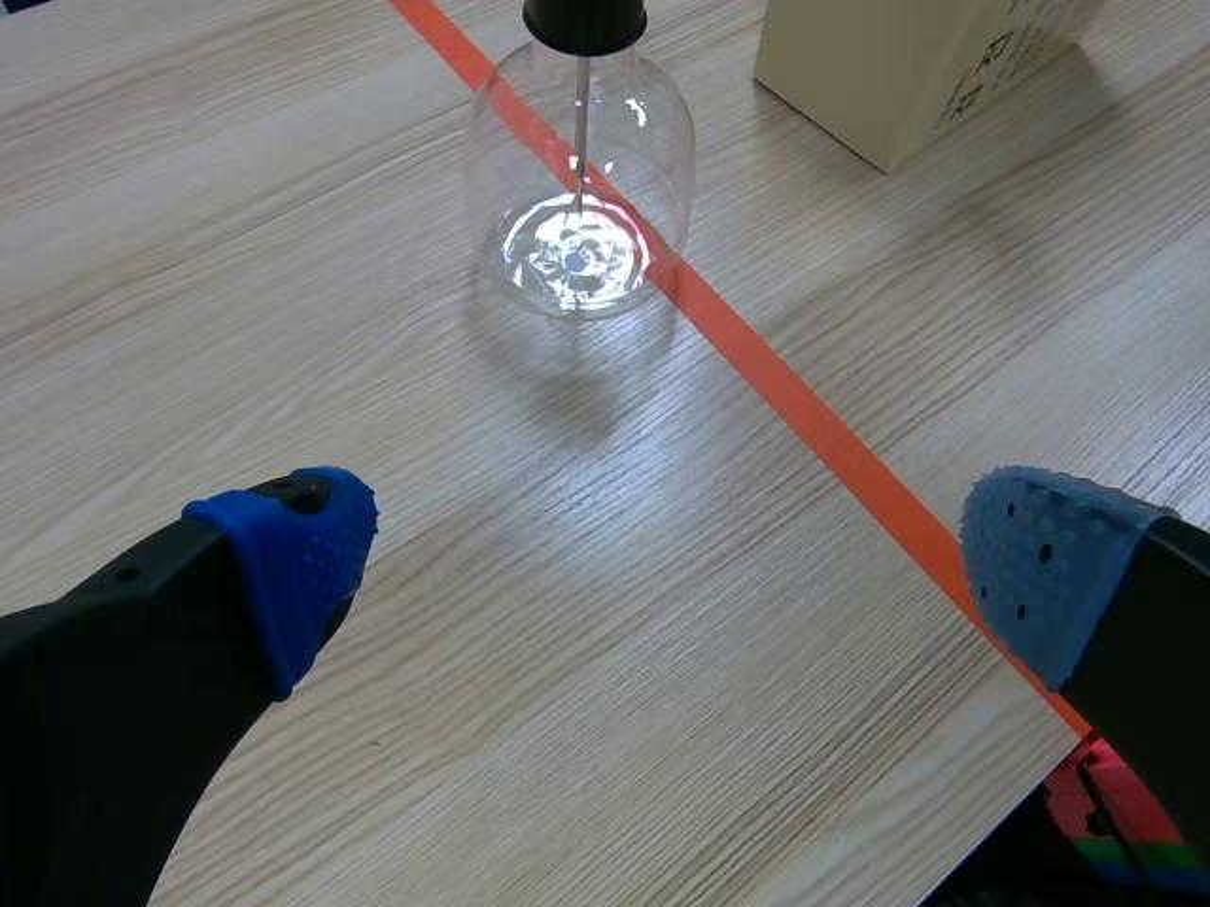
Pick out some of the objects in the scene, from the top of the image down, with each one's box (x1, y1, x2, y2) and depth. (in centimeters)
cardboard box: [756, 0, 1104, 170]; 34.0 cm
clear plastic bottle: [465, 0, 696, 319]; 25.8 cm

